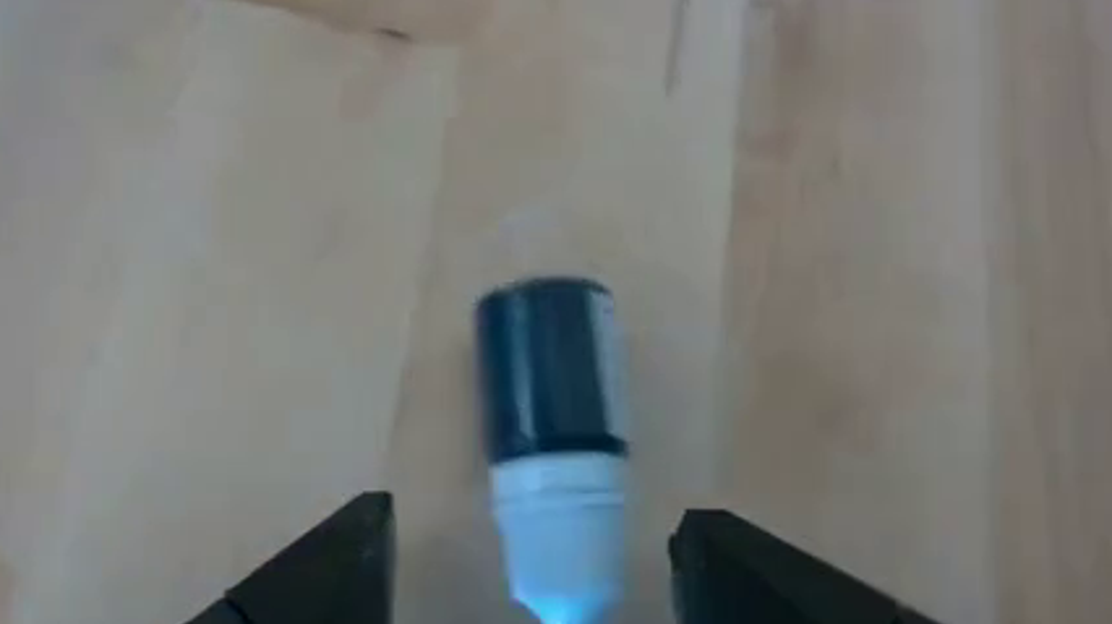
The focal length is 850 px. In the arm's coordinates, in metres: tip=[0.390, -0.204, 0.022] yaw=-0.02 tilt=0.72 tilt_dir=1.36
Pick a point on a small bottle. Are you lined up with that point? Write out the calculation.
Small bottle: at (546, 330)
Going straight down, the gripper lands at: (542, 535)
Offset right in the picture: about 0.000 m
Offset up in the picture: about 0.027 m
Picture right, in the arm's axes = (cos(yaw), sin(yaw)) = (cos(-0.02), sin(-0.02)) = (1.000, -0.020)
Picture up, in the arm's axes = (-sin(yaw), cos(yaw)) = (0.020, 1.000)
Move = offset right * picture right + offset up * picture up = 0.000 * (1.000, -0.020) + 0.027 * (0.020, 1.000) = (0.001, 0.027) m
Target = tip + move = (0.390, -0.204) + (0.001, 0.027) = (0.391, -0.177) m
Length of the move = sqrt(0.001^2 + 0.027^2) = 0.027 m
Lined up (within 0.02 m)? 0.027 >= 0.02, so no
